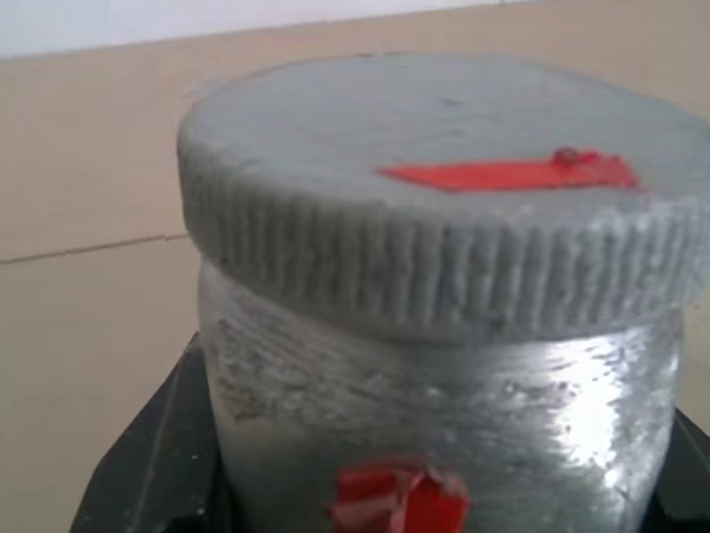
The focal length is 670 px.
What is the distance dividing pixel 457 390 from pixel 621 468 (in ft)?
0.059

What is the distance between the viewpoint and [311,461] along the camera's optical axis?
56mm

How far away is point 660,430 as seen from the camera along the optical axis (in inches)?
2.42

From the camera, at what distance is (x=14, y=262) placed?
0.857 ft

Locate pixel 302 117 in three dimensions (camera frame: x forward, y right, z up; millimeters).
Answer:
(61, -5, 14)

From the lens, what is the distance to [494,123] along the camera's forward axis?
63 mm

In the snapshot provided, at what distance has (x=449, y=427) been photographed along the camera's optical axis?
0.175 ft

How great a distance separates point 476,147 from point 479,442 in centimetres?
2.5

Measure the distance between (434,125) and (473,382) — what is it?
0.079ft

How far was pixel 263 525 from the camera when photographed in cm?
6.1

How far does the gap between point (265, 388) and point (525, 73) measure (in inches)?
1.77

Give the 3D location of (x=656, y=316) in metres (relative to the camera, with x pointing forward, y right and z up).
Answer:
(0.054, 0.024, -0.004)

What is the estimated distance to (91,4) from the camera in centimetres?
58.4

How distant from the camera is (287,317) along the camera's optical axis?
0.054 meters

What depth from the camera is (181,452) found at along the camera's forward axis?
6.4cm

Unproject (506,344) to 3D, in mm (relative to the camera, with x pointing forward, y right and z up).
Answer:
(52, 12, -6)
